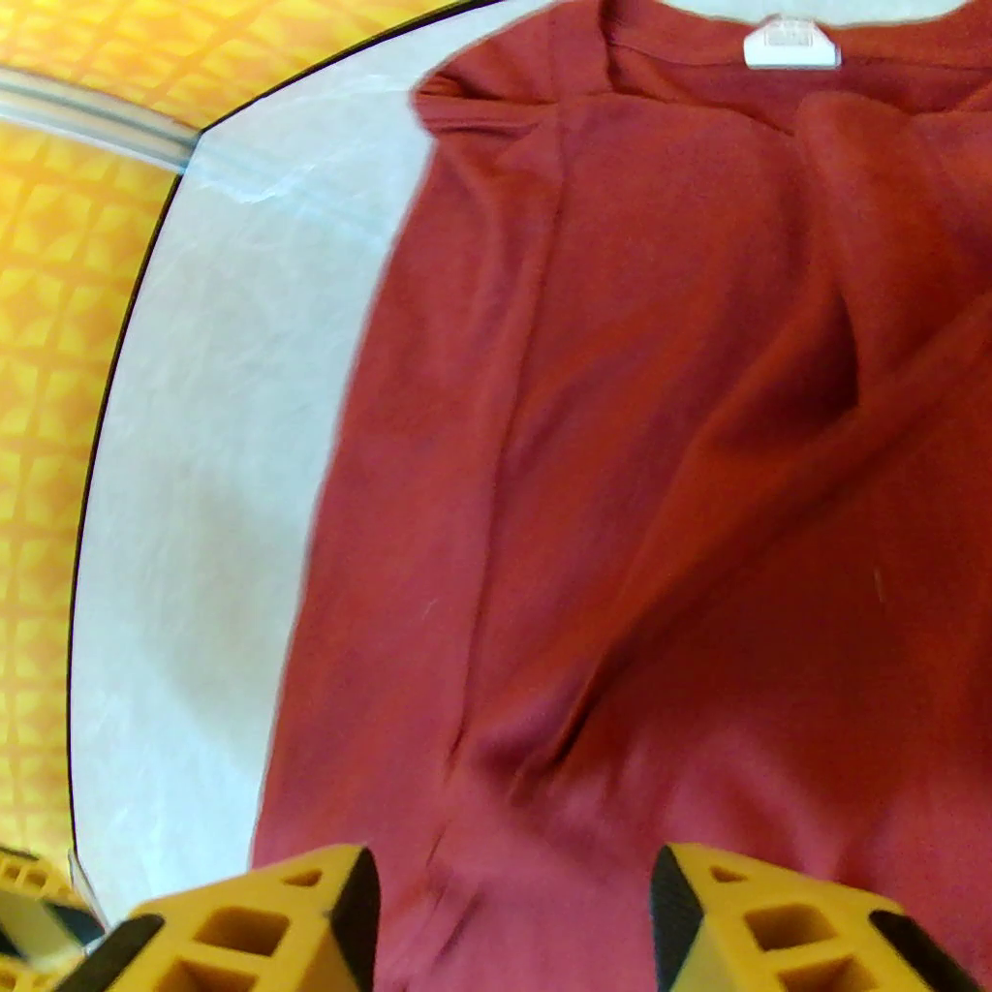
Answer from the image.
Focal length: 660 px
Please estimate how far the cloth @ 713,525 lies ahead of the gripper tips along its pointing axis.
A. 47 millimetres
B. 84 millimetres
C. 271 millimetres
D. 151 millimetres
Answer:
A.
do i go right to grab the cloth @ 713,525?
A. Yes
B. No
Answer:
A.
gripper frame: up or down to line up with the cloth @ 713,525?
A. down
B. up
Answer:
B.
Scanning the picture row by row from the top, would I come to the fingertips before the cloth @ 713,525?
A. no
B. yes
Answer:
A.
